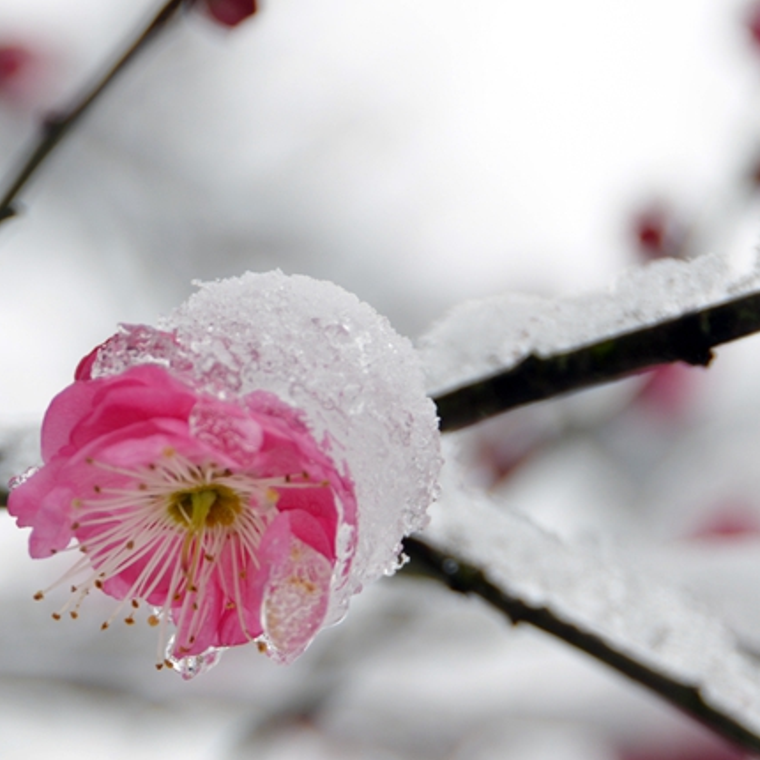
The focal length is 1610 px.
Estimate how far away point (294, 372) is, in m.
0.096
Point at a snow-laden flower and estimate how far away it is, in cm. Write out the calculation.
Location: (235, 467)
Edges: (36, 594), (418, 366)
Size in pixels = √((418 − 36)² + (594 − 366)²) = 445 px
Real size ≈ 2.7 cm
Distance = focal length × real size / size in pixels = 1610 × 2.7 / 445 = 9.8 cm
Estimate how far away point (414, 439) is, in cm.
9.6
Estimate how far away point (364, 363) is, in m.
0.098
